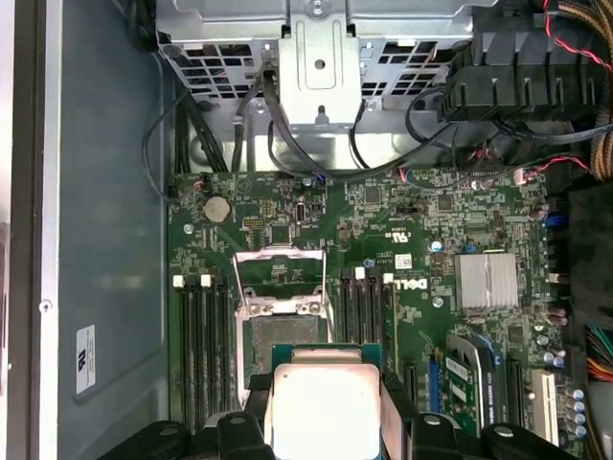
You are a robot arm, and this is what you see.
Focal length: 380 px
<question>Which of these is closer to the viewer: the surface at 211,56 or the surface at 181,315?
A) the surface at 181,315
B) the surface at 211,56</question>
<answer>B</answer>
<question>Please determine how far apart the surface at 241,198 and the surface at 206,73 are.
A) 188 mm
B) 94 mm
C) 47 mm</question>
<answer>B</answer>
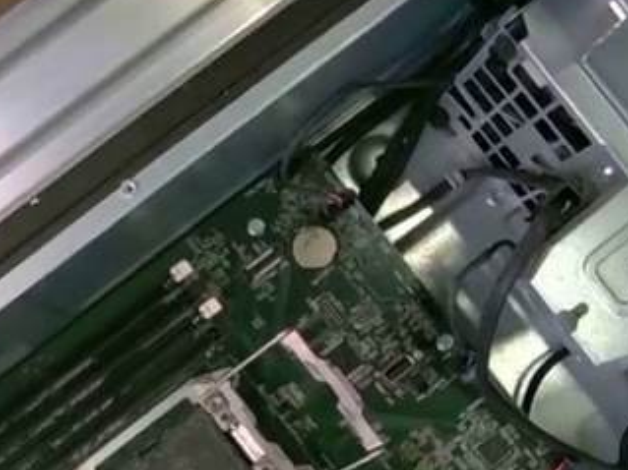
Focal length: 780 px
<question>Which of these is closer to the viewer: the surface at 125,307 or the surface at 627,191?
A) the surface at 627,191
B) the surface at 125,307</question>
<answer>A</answer>
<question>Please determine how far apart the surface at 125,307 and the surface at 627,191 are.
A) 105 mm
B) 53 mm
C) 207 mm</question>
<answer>C</answer>
